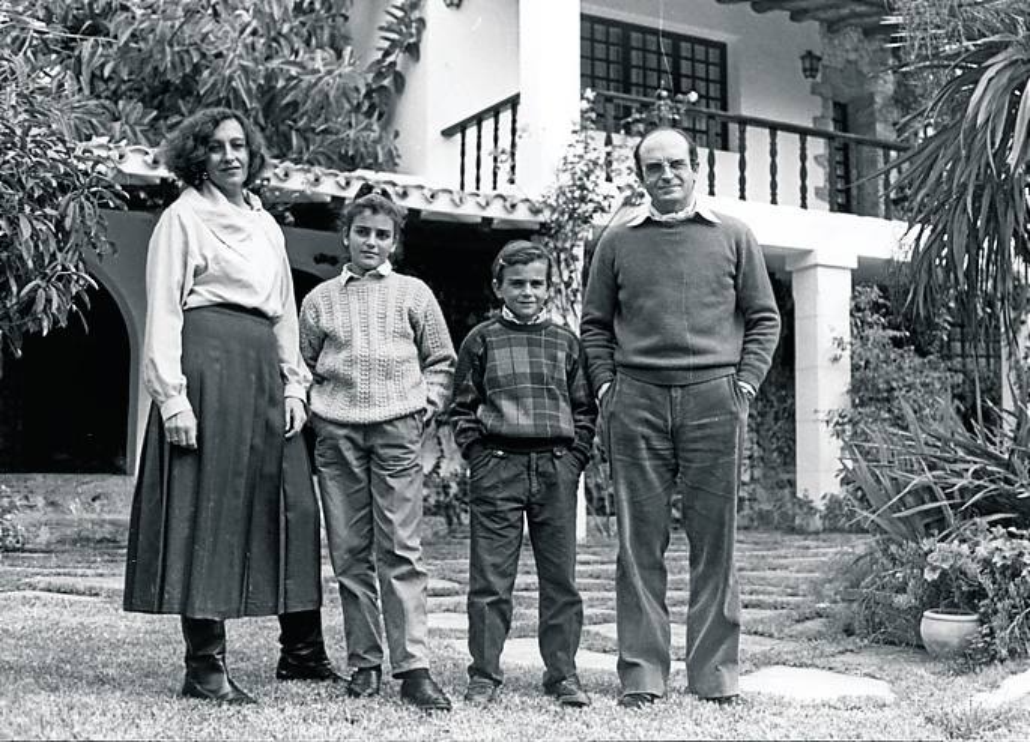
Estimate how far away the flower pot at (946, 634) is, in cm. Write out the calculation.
Opposite edges: (919, 631), (979, 631)
True size: about 21.2 cm
Size in the image = 979 - 919 = 60 px
Focal length: about 1290 px
Depth = focal length * true size / size in the image = 1290 * 21.2 / 60 = 455.8 cm
